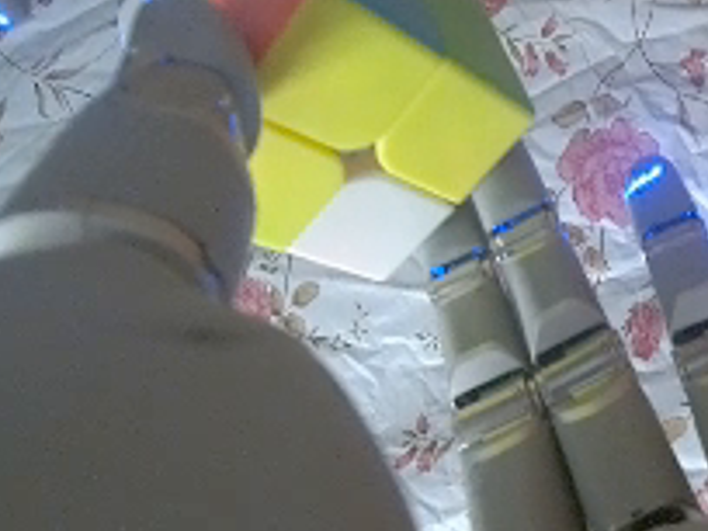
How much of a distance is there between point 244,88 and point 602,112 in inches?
20.84

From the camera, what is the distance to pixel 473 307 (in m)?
0.143

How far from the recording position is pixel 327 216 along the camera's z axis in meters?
0.151

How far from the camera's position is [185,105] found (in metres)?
0.103

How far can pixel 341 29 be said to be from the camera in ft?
0.414

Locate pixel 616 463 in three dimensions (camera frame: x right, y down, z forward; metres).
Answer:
(0.037, 0.026, 0.107)

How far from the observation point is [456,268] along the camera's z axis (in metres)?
0.151

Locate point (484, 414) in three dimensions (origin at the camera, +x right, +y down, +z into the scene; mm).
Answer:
(21, 22, 126)

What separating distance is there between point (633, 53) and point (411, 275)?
0.240 m

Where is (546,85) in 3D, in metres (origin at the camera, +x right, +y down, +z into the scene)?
(0.153, -0.135, 0.626)

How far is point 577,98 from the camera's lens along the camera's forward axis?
60.9cm

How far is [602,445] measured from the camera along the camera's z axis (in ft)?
0.363

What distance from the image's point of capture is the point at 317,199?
148mm

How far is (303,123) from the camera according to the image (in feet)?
0.448
